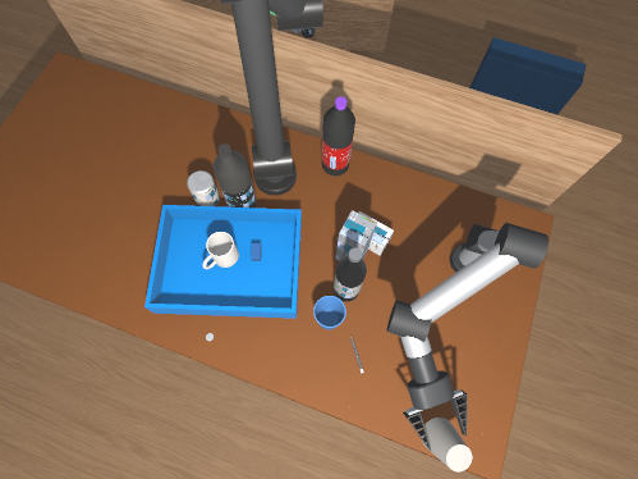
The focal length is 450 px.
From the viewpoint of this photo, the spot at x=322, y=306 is 1.24 m away.
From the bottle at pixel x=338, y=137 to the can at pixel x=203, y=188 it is 0.41 m.
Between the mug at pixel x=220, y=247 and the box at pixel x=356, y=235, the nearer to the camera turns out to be the box.
